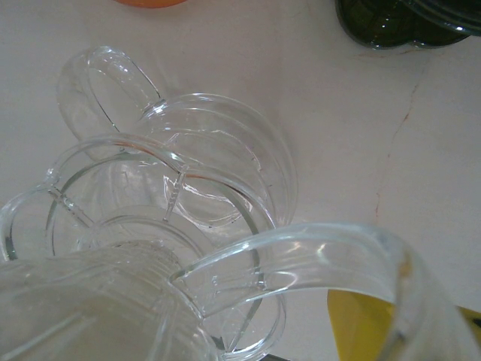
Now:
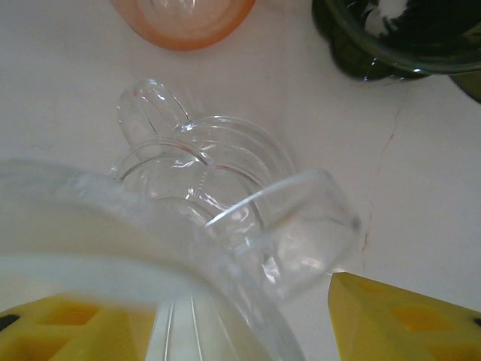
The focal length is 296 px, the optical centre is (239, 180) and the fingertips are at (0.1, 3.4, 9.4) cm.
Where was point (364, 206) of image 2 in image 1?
[370, 198]
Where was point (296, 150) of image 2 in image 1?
[293, 136]
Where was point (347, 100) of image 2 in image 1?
[355, 72]
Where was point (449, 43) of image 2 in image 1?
out of view
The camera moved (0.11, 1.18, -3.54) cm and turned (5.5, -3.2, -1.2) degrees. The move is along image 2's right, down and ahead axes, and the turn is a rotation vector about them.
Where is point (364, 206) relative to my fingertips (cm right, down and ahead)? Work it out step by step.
Match in image 1: (370, 198)
Lens distortion: small
With the camera's turn undone = (370, 198) rotated by (-5.5, 3.2, 1.2) degrees = (391, 231)
Shift in x = 391 - 364 = 27 px
Pixels from centre = 391 - 239 = 152 px
Depth = (focal length * move right - pixels from centre * move ahead) / shift = (296 * 0.11 - 152 * (-3.54)) / 27 = (32.56 - (-538.08)) / 27 = 570.64 / 27 = 21.1 cm
Right of the camera = (x - centre x) * depth / focal length = (364 - 239) * 21.1 / 296 = 8.9 cm
Down from the camera = (y - centre y) * depth / focal length = (206 - 180) * 21.1 / 296 = 1.9 cm
From the fingertips = (right, down, depth) - fingertips = (8.9, 1.9, 21.1) - (0.1, 3.4, 9.4) = (8.8, -1.5, 11.7) cm
Between the fingers? no
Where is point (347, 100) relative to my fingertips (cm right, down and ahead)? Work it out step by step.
Match in image 1: (355, 72)
Lens distortion: small
With the camera's turn undone = (355, 72) rotated by (-5.5, 3.2, 1.2) degrees = (373, 104)
Shift in x = 373 - 347 = 26 px
Pixels from centre = 373 - 239 = 134 px
Depth = (focal length * move right - pixels from centre * move ahead) / shift = (296 * 0.11 - 134 * (-3.54)) / 26 = (32.56 - (-474.36)) / 26 = 506.92 / 26 = 19.5 cm
Right of the camera = (x - centre x) * depth / focal length = (347 - 239) * 19.5 / 296 = 7.1 cm
Down from the camera = (y - centre y) * depth / focal length = (100 - 180) * 19.5 / 296 = -5.3 cm
From the fingertips = (right, down, depth) - fingertips = (7.1, -5.3, 19.5) - (0.1, 3.4, 9.4) = (7.0, -8.7, 10.1) cm
Between the fingers? no
